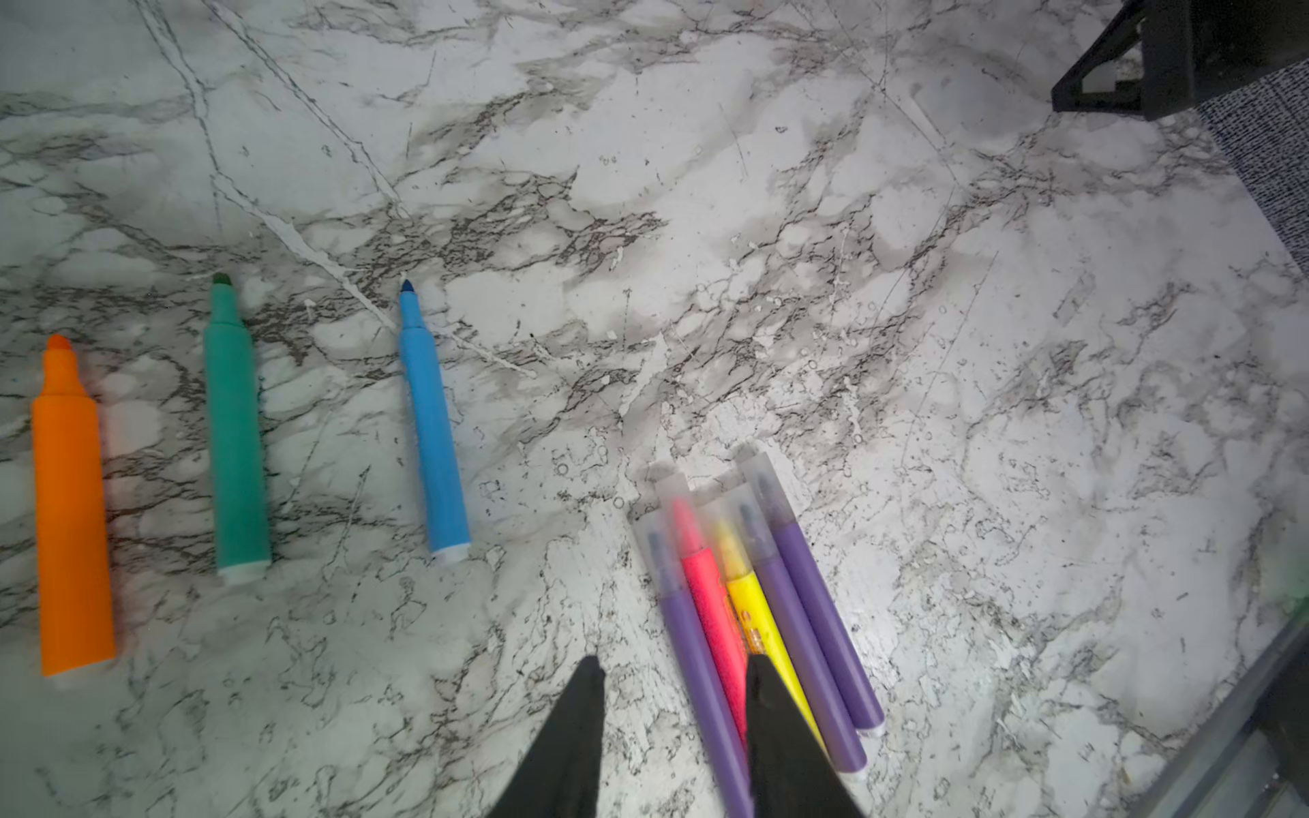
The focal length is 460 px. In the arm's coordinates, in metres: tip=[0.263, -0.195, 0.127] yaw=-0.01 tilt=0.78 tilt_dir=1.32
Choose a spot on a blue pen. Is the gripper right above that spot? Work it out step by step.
Blue pen: at (432, 425)
Going straight down, the gripper lands at: (610, 613)
Offset right in the picture ~ -0.080 m
Offset up in the picture ~ 0.074 m
Picture right, in the arm's axes = (cos(yaw), sin(yaw)) = (cos(-0.01), sin(-0.01)) = (1.000, -0.010)
Picture up, in the arm's axes = (-sin(yaw), cos(yaw)) = (0.010, 1.000)
Move = offset right * picture right + offset up * picture up = -0.080 * (1.000, -0.010) + 0.074 * (0.010, 1.000) = (-0.079, 0.075) m
New position = tip + move = (0.263, -0.195) + (-0.079, 0.075) = (0.184, -0.120) m
Distance to move = sqrt((-0.079)**2 + 0.075**2) = 0.109 m
Lined up (within 0.02 m)? 0.109 >= 0.02, so no
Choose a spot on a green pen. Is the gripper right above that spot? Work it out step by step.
Green pen: at (235, 440)
Going straight down, the gripper lands at: (610, 613)
Offset right in the picture ~ -0.151 m
Offset up in the picture ~ 0.064 m
Picture right, in the arm's axes = (cos(yaw), sin(yaw)) = (cos(-0.01), sin(-0.01)) = (1.000, -0.010)
Picture up, in the arm's axes = (-sin(yaw), cos(yaw)) = (0.010, 1.000)
Move = offset right * picture right + offset up * picture up = -0.151 * (1.000, -0.010) + 0.064 * (0.010, 1.000) = (-0.150, 0.066) m
New position = tip + move = (0.263, -0.195) + (-0.150, 0.066) = (0.113, -0.129) m
Distance to move = sqrt((-0.150)**2 + 0.066**2) = 0.164 m
Lined up (within 0.02 m)? 0.164 >= 0.02, so no
